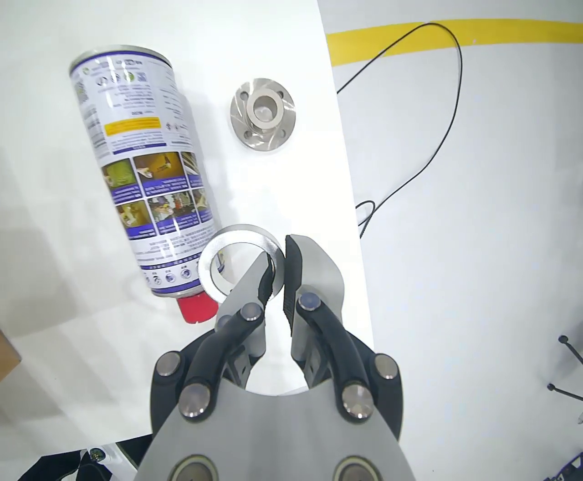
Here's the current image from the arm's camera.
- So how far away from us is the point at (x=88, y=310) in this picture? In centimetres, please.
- 22.0 centimetres.
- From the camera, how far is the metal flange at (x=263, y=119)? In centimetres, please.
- 18.8 centimetres.
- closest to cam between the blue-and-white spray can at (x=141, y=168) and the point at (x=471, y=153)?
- The blue-and-white spray can at (x=141, y=168).
